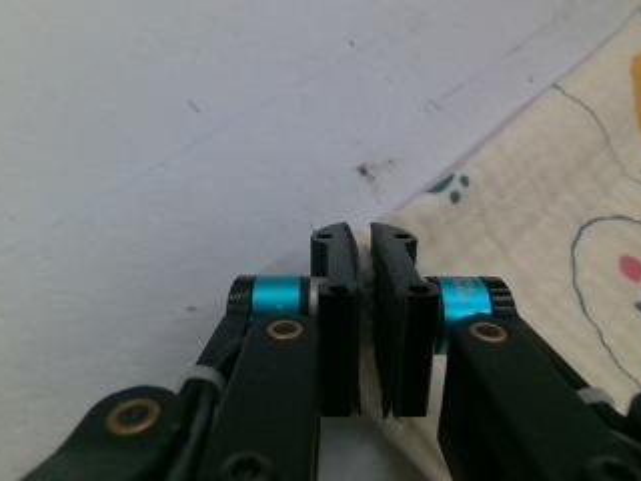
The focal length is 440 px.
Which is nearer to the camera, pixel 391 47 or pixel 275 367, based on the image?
pixel 275 367

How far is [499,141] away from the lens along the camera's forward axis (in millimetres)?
143

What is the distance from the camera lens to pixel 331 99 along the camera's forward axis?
5.82 inches

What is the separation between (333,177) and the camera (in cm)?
13.3

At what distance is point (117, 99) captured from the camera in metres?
0.134

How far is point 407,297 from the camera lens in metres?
0.075

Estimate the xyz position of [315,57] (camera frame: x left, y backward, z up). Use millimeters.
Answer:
(2, -156, 66)

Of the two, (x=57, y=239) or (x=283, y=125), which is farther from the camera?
(x=283, y=125)

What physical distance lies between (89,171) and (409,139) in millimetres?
99

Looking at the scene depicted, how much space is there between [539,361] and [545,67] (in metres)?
0.153

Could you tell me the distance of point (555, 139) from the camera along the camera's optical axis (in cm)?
14.7

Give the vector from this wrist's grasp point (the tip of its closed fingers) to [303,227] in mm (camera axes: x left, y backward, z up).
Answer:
(13, -10, 11)

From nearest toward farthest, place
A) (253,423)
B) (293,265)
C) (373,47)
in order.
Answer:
(253,423) → (293,265) → (373,47)

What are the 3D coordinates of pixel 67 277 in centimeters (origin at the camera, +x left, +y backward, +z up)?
(6.3, -10.7, -0.9)

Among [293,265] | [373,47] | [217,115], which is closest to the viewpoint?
[293,265]

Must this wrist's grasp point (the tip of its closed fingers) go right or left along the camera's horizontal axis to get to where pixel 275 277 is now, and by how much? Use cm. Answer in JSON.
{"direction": "left", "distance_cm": 1.7}

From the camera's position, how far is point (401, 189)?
5.30 inches

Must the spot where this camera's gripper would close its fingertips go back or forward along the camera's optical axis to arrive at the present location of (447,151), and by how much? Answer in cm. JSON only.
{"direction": "forward", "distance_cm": 3.2}

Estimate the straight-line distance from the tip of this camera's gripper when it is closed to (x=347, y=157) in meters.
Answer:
0.041

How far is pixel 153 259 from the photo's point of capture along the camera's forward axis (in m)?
0.112

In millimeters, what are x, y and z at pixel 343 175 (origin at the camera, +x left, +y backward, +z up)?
(-7, -134, 20)

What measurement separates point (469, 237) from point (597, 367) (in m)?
0.042

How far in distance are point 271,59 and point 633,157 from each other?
0.136m

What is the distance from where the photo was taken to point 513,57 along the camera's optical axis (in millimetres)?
175

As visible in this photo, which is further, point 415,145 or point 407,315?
point 415,145

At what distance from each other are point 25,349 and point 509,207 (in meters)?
0.130
